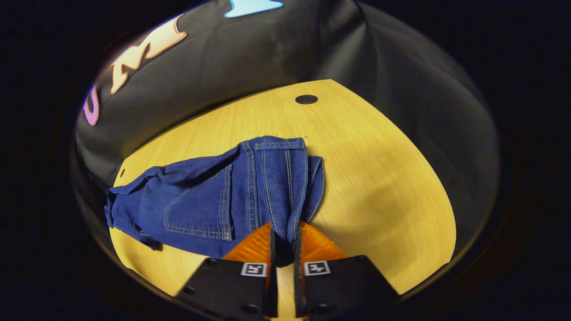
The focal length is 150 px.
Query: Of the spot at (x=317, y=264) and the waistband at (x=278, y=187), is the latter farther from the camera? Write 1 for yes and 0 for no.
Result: 1
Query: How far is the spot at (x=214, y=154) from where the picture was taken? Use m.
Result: 0.253 m
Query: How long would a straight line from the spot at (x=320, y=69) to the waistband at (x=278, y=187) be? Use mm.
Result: 468 mm
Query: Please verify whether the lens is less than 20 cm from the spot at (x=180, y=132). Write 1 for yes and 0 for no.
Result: 0
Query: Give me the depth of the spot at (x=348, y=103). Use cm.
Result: 29.3 cm
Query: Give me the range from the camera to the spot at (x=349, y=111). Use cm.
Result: 27.0 cm
